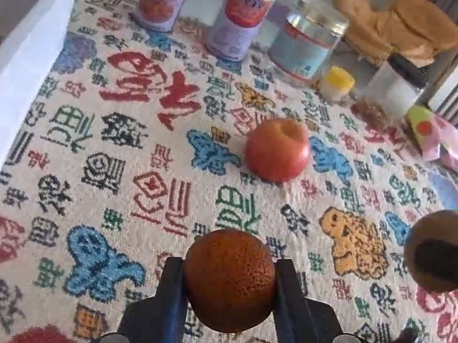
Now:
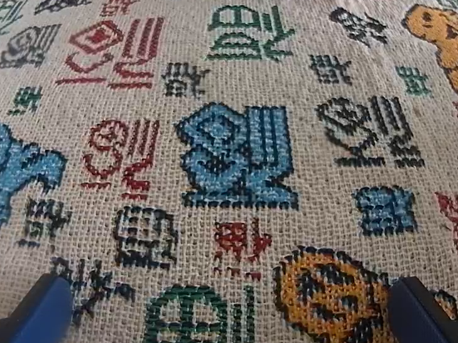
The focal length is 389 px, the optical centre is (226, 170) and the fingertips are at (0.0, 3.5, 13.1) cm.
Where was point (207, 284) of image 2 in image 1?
out of view
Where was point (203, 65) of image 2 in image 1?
[213, 229]
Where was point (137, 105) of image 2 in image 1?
[180, 247]
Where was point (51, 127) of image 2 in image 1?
[133, 246]
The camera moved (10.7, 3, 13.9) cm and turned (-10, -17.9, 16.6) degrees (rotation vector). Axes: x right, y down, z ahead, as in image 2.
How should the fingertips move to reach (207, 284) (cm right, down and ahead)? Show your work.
Match in image 1: out of view, so can't triangulate
Depth ≈ 11.4 cm
Right of the camera ≈ -0.6 cm
Down from the camera ≈ 3.5 cm
From the fingertips = (right, down, depth) − fingertips = (-0.6, 3.5, 11.4) − (0.0, 3.5, 13.1) = (-0.6, 0.0, -1.7) cm
Between the fingers? yes
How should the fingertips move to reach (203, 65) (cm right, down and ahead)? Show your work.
Match in image 1: (213, 229)
Lens distortion: small
Corrected for the turn = (213, 229) rotated by (10, 17.9, -16.6) degrees = (344, 145)
Parallax in x = 344 − 203 = 141 px
Pixels from centre = 344 − 226 = 118 px
Depth = (focal length × move right − pixels from centre × move ahead) / parallax = (389 × 10.7 − 118 × 13.9) / 141 = (4162.3 − 1640.2) / 141 = 2522.1 / 141 = 17.9 cm
Right of the camera ≈ -1.1 cm
Down from the camera ≈ -5.0 cm
From the fingertips = (right, down, depth) − fingertips = (-1.1, -5.0, 17.9) − (0.0, 3.5, 13.1) = (-1.1, -8.5, 4.8) cm
Between the fingers? no
